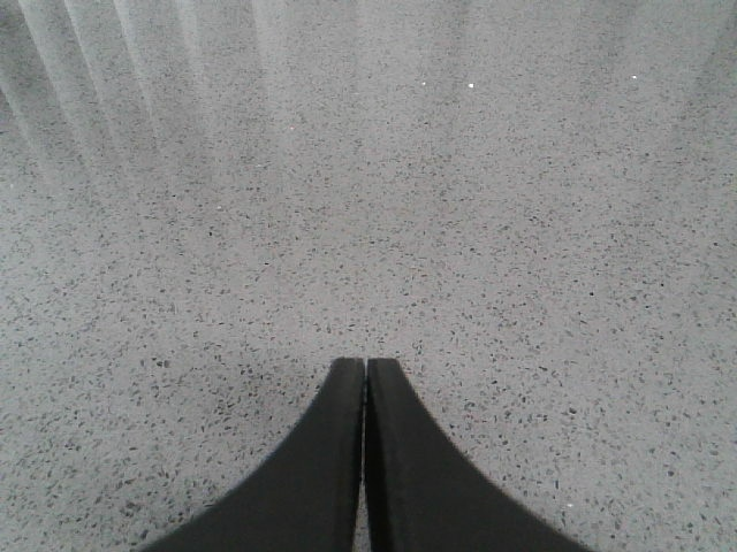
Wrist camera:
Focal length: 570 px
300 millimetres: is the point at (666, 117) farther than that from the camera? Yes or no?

Yes.

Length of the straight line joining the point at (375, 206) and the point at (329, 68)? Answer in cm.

Approximately 17.9 centimetres.

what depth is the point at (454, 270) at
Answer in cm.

Approximately 31.9 centimetres.

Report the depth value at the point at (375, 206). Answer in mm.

Approximately 358 millimetres.

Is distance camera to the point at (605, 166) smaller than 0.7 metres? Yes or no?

Yes.

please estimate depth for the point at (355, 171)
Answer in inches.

Approximately 15.1 inches.

